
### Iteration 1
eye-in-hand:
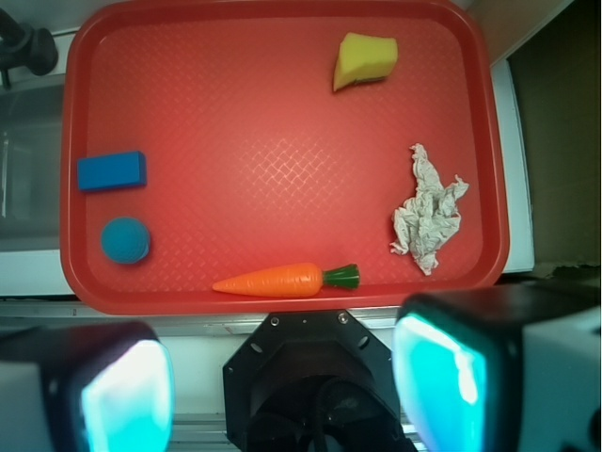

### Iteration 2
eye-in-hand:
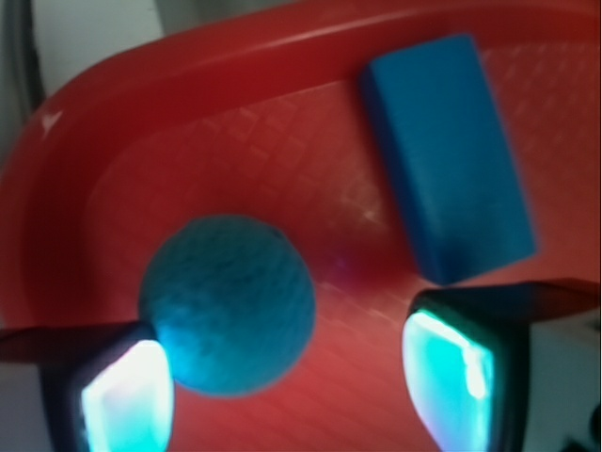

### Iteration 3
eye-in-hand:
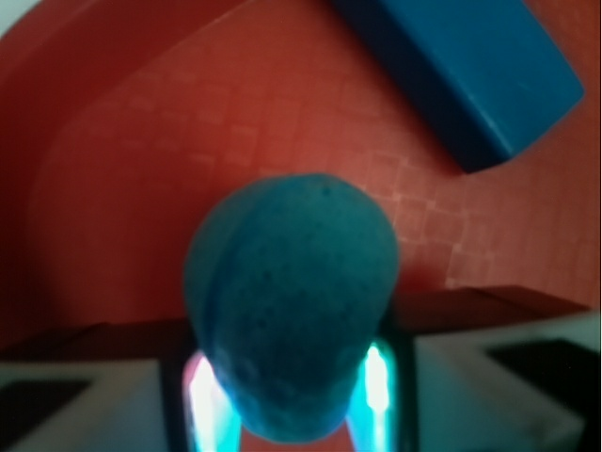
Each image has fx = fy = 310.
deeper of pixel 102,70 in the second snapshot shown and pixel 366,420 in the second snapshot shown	pixel 366,420 in the second snapshot shown
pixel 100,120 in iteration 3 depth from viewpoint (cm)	7.9
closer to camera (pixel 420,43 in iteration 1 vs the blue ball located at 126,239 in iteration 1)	blue ball located at 126,239 in iteration 1
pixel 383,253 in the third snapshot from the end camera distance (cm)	29.2
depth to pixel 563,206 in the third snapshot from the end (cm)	26.6
